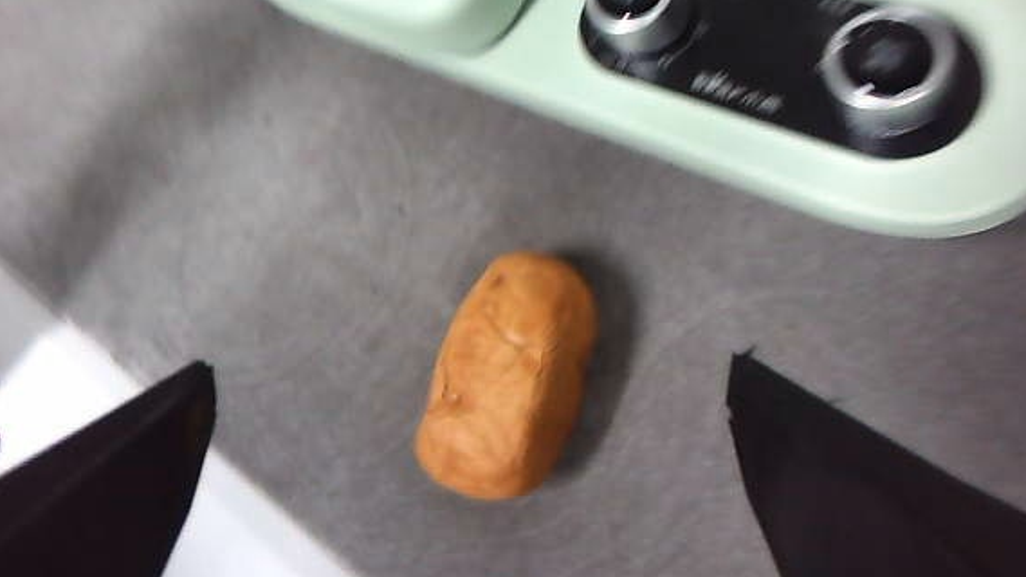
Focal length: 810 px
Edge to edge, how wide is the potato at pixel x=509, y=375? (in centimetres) ~5.6 centimetres
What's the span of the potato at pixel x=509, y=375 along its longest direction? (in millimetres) ~92 millimetres
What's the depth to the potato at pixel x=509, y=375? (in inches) ~11.2 inches
